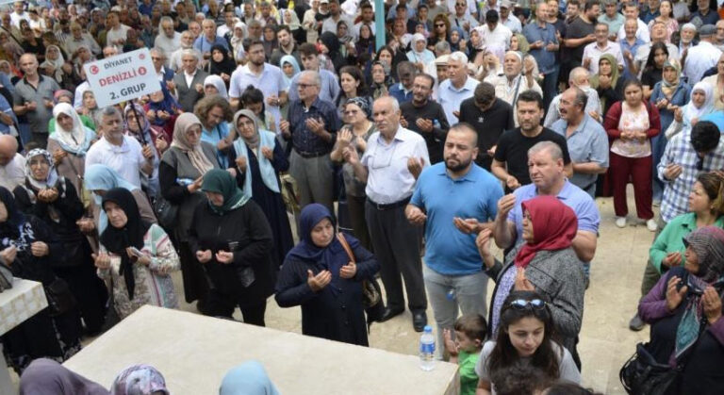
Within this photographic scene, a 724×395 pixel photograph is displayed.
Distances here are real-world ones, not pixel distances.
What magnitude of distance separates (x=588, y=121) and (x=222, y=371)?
410 centimetres

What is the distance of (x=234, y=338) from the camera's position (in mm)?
3793

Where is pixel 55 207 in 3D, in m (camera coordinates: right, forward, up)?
(-2.41, 5.61, -0.08)

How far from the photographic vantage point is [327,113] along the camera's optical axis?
6.80 metres

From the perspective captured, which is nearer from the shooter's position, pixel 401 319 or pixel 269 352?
pixel 269 352

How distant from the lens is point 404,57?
9.91 metres

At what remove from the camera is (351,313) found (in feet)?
14.7

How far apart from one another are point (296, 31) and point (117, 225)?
866 centimetres

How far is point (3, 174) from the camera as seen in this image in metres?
6.27

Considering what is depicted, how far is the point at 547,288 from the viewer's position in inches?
141

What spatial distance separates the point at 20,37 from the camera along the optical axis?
12.3 meters

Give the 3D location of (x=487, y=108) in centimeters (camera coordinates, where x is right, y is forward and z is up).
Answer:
(118, 672, 83)

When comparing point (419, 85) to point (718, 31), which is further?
point (718, 31)

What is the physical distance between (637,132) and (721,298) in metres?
3.68

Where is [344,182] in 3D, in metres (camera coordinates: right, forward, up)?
(-0.16, 6.44, 0.14)

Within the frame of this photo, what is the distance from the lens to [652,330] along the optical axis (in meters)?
3.96

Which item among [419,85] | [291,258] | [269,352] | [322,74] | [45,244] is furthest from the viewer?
[322,74]

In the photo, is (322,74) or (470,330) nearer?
(470,330)

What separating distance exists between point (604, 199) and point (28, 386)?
6526 millimetres

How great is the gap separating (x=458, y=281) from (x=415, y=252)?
945mm

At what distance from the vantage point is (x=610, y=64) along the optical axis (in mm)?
8156

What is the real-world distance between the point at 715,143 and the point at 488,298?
2.20 m

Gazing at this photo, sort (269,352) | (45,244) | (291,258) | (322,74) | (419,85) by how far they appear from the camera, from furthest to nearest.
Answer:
(322,74), (419,85), (45,244), (291,258), (269,352)
